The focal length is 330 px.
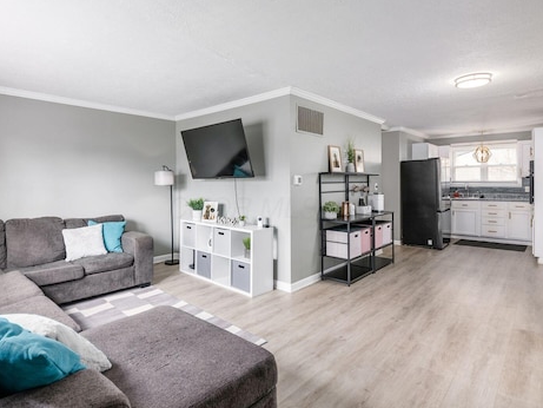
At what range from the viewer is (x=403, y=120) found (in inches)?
245

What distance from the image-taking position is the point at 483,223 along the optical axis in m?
7.41

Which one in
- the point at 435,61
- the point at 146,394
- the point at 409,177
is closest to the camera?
the point at 146,394

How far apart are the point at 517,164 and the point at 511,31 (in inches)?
231

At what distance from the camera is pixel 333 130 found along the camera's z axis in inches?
186

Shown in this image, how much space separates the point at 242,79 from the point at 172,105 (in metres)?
1.50

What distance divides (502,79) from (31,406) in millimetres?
4755

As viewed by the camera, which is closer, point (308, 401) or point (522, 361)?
point (308, 401)

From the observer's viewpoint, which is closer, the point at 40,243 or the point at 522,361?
the point at 522,361

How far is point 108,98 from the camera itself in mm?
4114

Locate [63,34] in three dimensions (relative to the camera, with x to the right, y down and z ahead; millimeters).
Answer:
(-1561, -1260, 2351)

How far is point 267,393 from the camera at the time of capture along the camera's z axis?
5.21 ft

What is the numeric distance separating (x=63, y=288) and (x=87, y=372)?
8.53 feet

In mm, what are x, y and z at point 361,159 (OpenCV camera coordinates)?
(1347, -678, 5253)

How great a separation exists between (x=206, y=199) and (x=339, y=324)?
9.00 ft

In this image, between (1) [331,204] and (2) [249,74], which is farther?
(1) [331,204]

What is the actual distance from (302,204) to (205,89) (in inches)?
71.0

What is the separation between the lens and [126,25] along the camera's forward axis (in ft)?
7.43

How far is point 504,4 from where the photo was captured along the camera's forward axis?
2.24 meters

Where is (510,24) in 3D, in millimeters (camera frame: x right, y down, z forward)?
(1679, -1275, 2531)

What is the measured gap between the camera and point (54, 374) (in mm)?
1041

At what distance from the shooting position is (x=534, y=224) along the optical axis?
5778 mm

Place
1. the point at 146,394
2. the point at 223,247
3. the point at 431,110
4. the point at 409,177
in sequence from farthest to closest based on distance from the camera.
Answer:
the point at 409,177
the point at 431,110
the point at 223,247
the point at 146,394
